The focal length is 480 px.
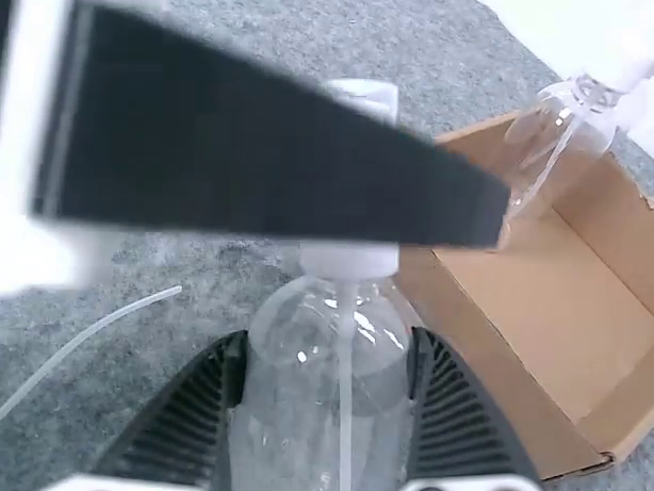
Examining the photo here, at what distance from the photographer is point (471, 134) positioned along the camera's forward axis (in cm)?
26.0

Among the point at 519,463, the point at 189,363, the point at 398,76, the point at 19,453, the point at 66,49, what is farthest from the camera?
the point at 398,76

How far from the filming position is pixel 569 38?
1.355ft

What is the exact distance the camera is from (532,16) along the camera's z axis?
16.92 inches

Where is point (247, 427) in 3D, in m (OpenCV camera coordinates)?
(-0.021, 0.049, 0.130)

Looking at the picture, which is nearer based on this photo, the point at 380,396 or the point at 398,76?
the point at 380,396

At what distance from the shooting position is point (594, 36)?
40.0cm

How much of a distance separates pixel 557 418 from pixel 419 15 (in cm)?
34.5

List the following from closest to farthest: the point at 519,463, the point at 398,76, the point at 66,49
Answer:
the point at 66,49, the point at 519,463, the point at 398,76

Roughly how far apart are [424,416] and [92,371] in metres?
0.143

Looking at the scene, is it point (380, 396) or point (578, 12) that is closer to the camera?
point (380, 396)

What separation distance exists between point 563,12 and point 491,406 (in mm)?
427

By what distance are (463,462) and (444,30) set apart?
0.397m

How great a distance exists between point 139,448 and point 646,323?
11.55 inches

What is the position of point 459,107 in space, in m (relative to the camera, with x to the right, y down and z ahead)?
(0.097, -0.101, 0.350)

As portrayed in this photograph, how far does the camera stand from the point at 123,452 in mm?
82

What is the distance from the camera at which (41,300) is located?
0.643 feet

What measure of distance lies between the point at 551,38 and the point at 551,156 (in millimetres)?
237

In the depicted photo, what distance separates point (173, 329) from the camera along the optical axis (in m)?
0.203

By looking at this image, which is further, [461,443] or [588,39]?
[588,39]

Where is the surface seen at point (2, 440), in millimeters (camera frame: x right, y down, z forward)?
(-113, 68, 169)

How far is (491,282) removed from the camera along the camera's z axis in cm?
26.2

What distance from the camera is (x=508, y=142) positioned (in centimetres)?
27.1
